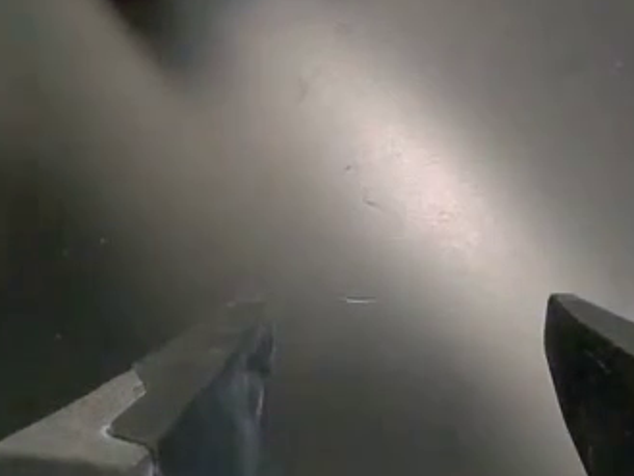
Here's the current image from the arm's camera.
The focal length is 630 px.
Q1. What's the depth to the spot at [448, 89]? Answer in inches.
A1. 9.7

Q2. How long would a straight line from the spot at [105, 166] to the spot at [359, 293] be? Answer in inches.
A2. 4.7

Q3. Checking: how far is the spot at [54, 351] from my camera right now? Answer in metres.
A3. 0.250

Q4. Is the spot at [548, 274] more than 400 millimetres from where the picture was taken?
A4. No

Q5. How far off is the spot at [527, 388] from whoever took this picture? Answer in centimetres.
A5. 22.0

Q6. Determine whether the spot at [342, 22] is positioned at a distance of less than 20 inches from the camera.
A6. Yes

